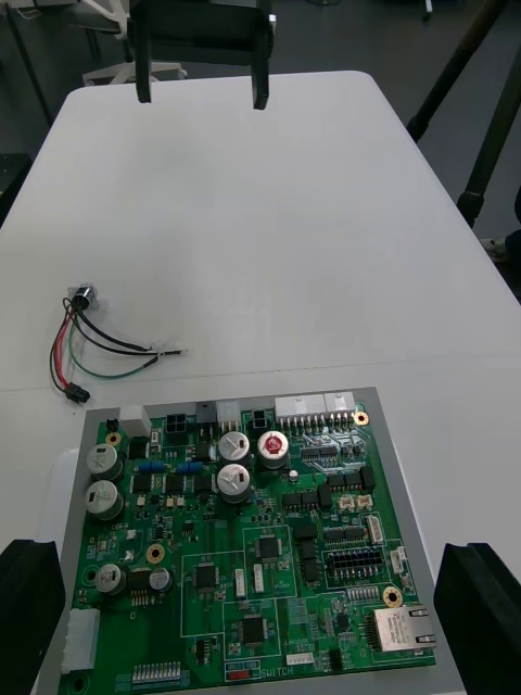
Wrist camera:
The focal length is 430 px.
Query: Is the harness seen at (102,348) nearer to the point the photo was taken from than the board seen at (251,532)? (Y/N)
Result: N
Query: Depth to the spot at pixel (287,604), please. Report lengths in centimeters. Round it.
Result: Somewhere near 21cm.
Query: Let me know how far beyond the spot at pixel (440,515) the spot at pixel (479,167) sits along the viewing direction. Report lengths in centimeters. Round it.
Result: It's 52cm farther away.
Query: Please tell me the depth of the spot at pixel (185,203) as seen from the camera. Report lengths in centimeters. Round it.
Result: Approximately 69cm.
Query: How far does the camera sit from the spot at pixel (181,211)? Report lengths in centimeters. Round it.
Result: Depth: 68cm.
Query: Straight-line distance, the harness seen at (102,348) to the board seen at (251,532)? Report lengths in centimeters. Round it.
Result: They're about 33cm apart.
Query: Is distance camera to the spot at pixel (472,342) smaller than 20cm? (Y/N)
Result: N
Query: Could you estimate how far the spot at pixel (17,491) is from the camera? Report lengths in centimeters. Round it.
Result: 39cm.
